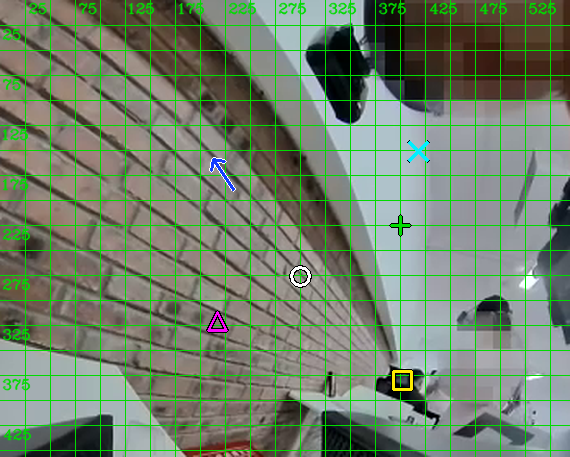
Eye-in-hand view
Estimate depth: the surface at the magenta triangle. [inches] 21.6 in
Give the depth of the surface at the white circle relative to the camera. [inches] 34.0 in
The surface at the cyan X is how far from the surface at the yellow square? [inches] 79.4 in
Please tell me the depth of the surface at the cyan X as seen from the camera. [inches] 73.6 in
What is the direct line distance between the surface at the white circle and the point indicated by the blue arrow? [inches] 19.9 in
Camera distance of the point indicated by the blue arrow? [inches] 20.6 in
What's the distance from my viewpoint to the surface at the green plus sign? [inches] 58.2 in
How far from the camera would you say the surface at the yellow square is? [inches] 83.3 in
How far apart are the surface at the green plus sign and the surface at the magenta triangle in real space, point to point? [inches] 50.2 in
